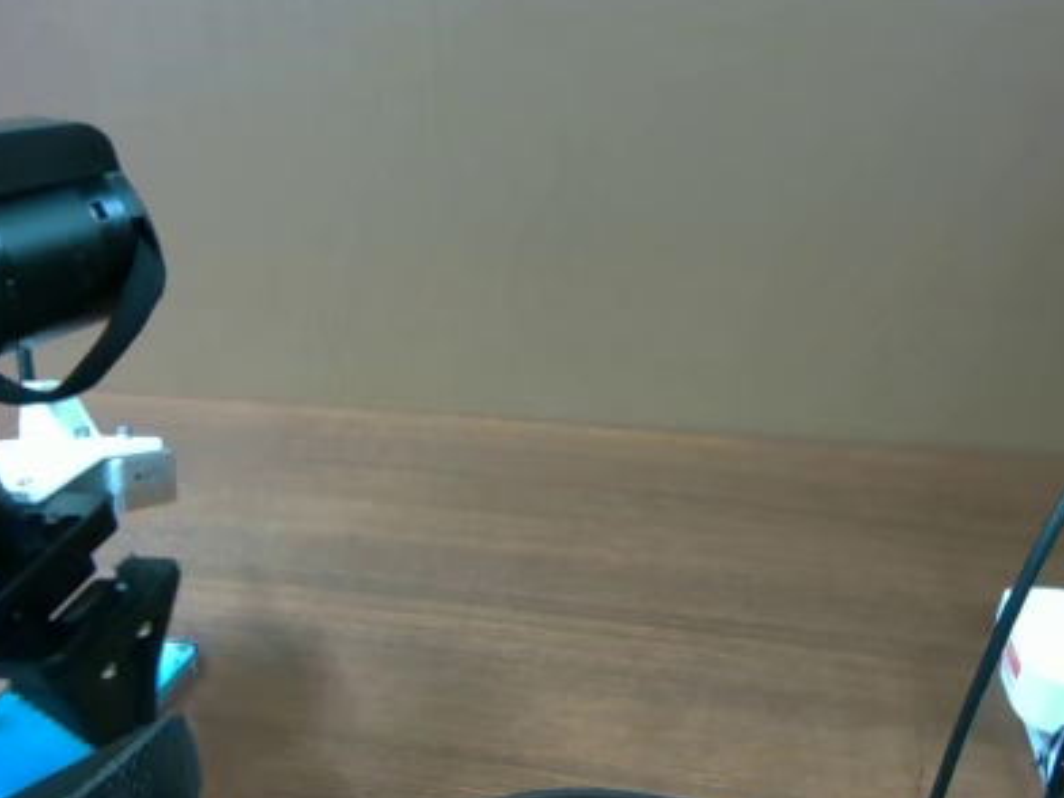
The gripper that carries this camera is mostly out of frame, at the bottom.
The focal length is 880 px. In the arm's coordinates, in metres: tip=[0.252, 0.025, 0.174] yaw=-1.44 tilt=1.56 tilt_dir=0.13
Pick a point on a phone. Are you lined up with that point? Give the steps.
Phone: at (14, 747)
Spot straight below the gripper: below the image
Gap right in the image ≈ -0.237 m
Gap up in the image ≈ 0.186 m
Image right, in the arm's axes = (cos(yaw), sin(yaw)) = (cos(-1.44), sin(-1.44)) = (0.130, -0.991)
Image up, in the arm's axes = (-sin(yaw), cos(yaw)) = (0.991, 0.130)
Move = gap right × image right + gap up × image up = -0.237 × (0.130, -0.991) + 0.186 × (0.991, 0.130) = (0.154, 0.259) m
New position = tip + move = (0.252, 0.025) + (0.154, 0.259) = (0.406, 0.284) m
Distance to move = √(0.154² + 0.259²) = 0.301 m
Lined up (within 0.02 m)? 0.301 ≥ 0.02, so no
